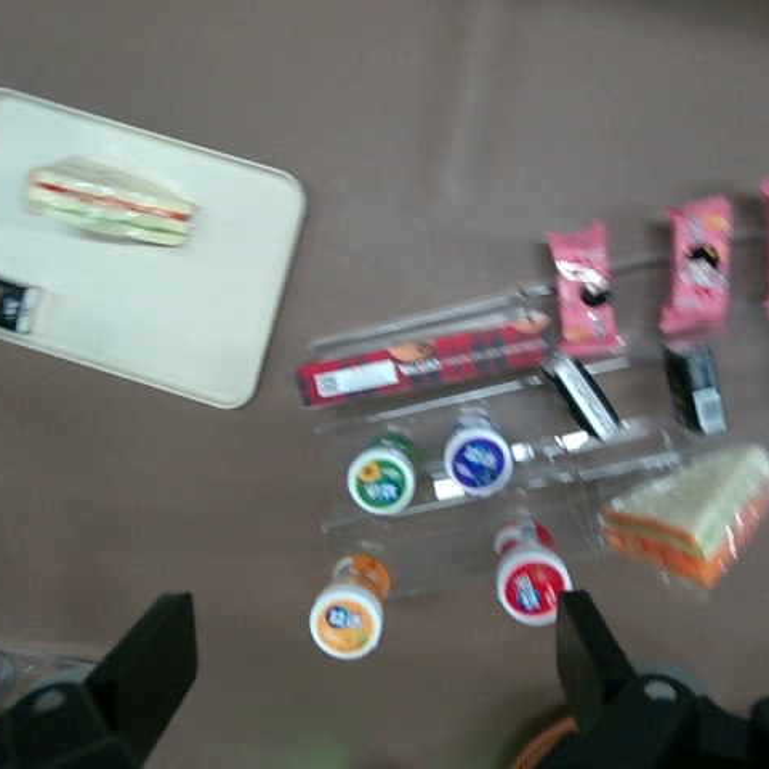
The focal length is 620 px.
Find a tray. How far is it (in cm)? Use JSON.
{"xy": [177, 321], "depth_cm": 68.5}
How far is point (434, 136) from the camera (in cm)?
64.7
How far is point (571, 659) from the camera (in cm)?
12.5
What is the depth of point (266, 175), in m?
0.662
